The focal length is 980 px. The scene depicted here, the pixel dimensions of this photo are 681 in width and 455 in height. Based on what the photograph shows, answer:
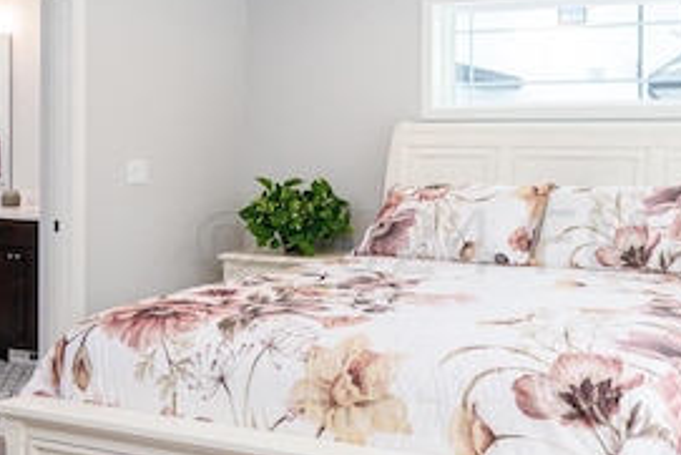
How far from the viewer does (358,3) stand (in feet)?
16.6

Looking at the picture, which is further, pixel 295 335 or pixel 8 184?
pixel 8 184

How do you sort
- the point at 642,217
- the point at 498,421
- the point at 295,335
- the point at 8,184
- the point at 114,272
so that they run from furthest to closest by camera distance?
the point at 8,184
the point at 114,272
the point at 642,217
the point at 295,335
the point at 498,421

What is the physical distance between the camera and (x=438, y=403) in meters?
2.29

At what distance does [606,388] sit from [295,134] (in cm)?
343

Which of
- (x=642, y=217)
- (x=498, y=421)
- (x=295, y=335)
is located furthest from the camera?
(x=642, y=217)

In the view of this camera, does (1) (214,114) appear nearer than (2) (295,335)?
No

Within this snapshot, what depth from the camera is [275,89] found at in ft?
17.7

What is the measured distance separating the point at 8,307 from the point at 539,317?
13.6ft

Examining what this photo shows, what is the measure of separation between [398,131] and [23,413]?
2478mm

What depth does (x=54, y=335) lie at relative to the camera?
15.4ft

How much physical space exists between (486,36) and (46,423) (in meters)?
2.91

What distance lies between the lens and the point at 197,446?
8.37ft

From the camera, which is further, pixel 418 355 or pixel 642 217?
pixel 642 217

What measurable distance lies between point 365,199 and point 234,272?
0.75m

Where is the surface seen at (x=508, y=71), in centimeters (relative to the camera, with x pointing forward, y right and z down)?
(477, 83, -77)

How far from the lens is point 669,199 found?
12.0 feet

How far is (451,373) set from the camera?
2304mm

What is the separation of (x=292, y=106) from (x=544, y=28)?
143 centimetres

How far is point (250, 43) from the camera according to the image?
17.9 feet

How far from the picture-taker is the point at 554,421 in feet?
7.01

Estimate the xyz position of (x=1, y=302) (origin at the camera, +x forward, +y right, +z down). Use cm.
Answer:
(603, -190, 44)

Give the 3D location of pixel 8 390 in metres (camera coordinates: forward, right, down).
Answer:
(5.34, -1.65, 0.83)
